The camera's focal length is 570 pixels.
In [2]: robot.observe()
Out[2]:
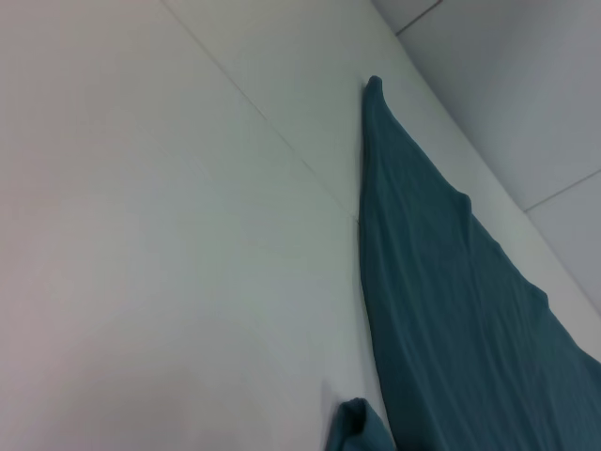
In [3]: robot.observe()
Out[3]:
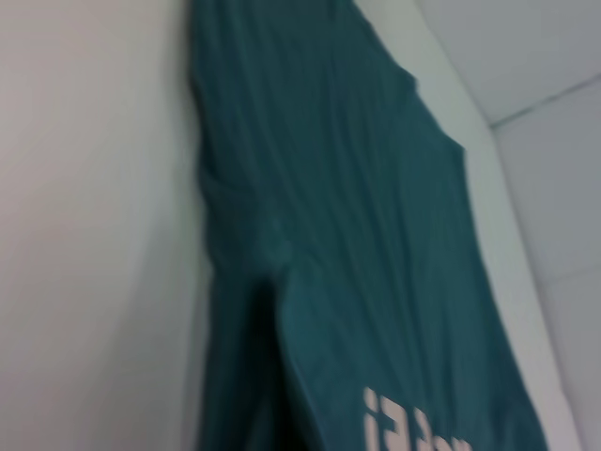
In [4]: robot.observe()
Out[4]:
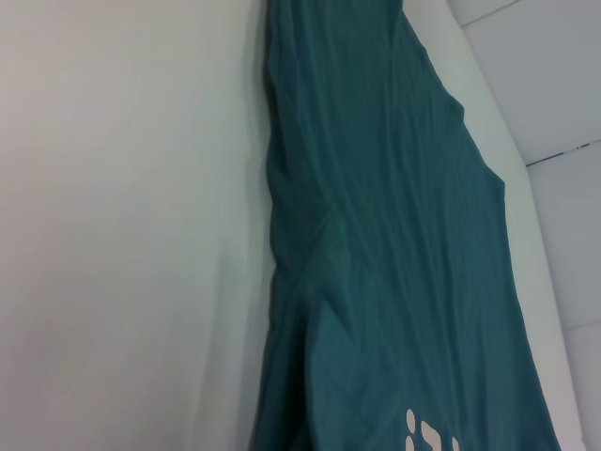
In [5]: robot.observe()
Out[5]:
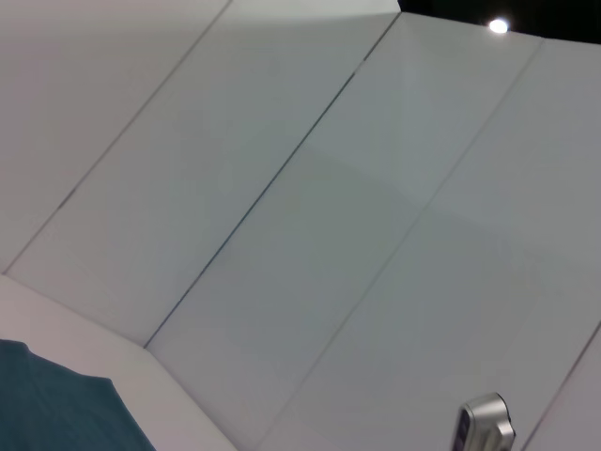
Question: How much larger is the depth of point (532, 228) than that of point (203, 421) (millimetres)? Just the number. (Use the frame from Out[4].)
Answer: 833

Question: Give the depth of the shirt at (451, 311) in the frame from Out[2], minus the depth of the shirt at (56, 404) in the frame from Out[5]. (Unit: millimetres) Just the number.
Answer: -229

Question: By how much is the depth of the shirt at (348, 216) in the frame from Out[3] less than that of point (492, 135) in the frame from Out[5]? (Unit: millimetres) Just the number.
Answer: 762

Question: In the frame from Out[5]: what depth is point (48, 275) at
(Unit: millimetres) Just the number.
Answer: 1088

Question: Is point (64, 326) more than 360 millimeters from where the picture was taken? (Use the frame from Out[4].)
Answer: no

